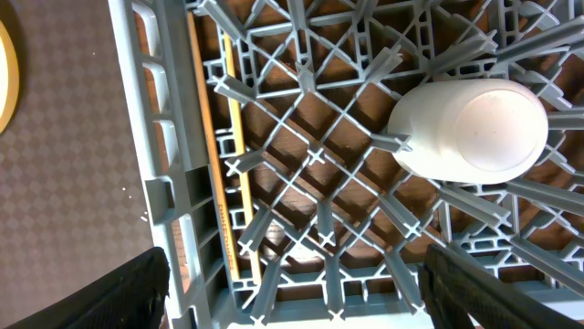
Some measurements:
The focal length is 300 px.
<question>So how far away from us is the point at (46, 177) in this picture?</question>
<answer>roughly 30 centimeters</answer>
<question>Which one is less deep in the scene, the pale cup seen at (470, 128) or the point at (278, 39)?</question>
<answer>the pale cup seen at (470, 128)</answer>
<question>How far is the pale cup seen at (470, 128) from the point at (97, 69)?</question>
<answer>roughly 32 centimeters</answer>
